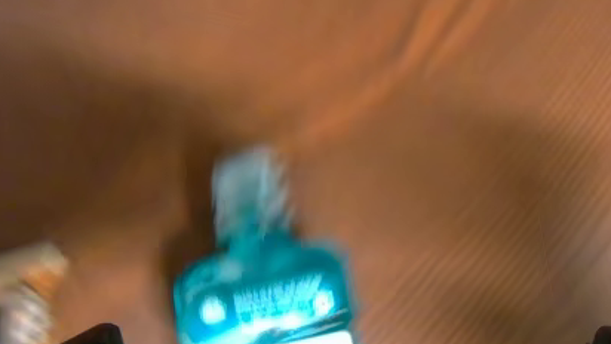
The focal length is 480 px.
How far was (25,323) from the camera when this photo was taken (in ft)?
0.577

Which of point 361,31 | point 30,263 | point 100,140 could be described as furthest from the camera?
point 361,31

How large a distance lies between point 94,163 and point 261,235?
8.5cm

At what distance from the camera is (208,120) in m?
0.246

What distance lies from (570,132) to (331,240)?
194 mm

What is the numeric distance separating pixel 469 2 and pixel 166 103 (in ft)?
0.693

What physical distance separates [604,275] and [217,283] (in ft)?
0.824

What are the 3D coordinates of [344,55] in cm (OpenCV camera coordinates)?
(2.3, -6.7, 28.0)

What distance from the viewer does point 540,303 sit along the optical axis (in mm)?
274

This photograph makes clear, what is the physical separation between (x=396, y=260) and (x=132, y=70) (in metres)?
0.164

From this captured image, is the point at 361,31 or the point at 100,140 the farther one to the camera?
the point at 361,31

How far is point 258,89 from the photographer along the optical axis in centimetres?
25.9

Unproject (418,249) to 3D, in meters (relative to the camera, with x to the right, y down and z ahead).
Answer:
(0.063, 0.043, 0.260)

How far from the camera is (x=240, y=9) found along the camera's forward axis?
26.8 cm

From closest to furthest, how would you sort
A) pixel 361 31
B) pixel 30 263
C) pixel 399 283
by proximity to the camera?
pixel 30 263 → pixel 399 283 → pixel 361 31

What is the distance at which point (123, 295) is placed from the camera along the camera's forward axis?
214 mm

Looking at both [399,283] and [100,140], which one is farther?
[399,283]

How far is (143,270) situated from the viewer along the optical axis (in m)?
0.219

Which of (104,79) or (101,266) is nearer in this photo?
(101,266)

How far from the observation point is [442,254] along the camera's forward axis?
26.3 cm

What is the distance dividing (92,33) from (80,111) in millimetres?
41

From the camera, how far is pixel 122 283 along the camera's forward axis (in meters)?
0.216

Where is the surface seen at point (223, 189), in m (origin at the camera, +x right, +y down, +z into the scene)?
(-0.035, 0.007, 0.211)
